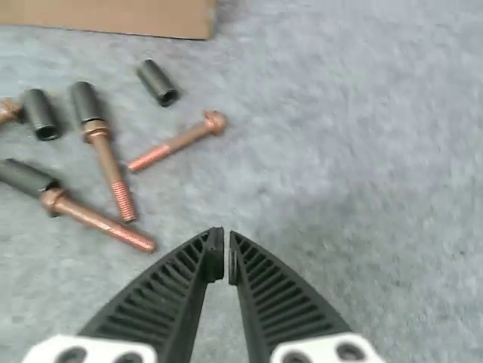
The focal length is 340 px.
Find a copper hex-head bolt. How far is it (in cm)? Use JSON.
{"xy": [213, 125], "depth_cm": 24.6}
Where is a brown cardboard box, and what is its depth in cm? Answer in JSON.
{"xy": [189, 19], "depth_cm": 27.5}
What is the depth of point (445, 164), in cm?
26.9
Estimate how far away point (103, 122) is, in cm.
23.7
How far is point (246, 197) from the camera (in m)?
0.240
